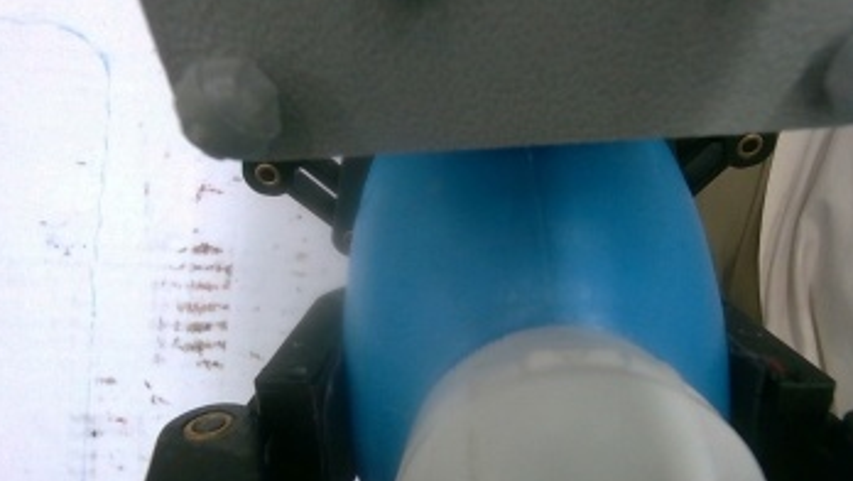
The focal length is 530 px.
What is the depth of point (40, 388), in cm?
30.6
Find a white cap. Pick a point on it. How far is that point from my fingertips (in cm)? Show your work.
Where the fingertips would meet: at (511, 323), depth ≈ 11.4 cm
White cap: at (579, 477), depth ≈ 4.9 cm
Ahead = object depth − fingertip depth = 4.9 − 11.4 = -6.5 cm
Right of the fingertips ≈ 0.1 cm
Down from the fingertips ≈ 1.0 cm
Total distance = √(ahead² + right² + down²) = √((-6.5)² + 0.1² + 1.0²) = 6.6 cm
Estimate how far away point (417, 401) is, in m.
0.071
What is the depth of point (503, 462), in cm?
5.1
